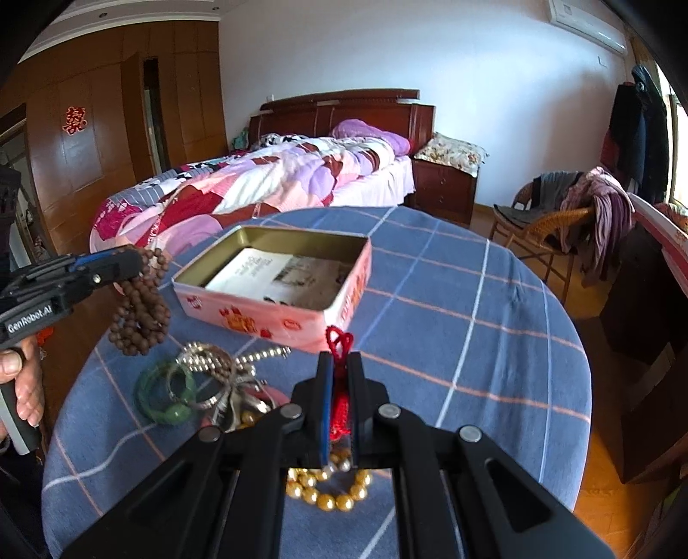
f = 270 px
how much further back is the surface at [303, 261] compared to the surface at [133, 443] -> 0.214 meters
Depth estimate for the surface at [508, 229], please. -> 0.900 meters
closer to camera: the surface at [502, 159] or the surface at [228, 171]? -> the surface at [228, 171]
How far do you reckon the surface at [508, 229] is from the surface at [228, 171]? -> 1.210 meters
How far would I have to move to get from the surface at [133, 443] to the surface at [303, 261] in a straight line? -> 0.295 meters
